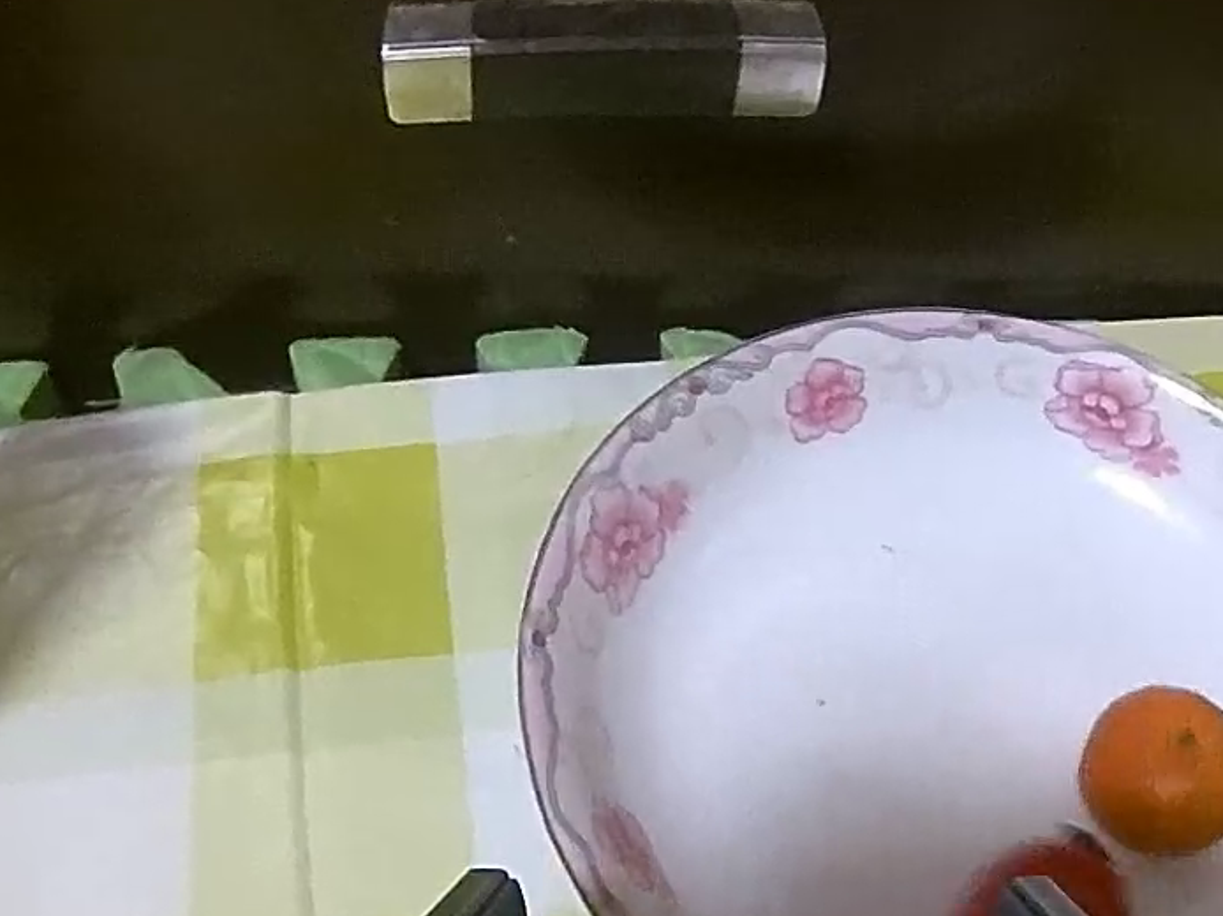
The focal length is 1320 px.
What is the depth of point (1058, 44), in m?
0.27
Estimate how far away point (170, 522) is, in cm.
26.7
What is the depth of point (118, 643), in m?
0.25
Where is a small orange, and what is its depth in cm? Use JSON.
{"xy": [1169, 765], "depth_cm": 23.1}
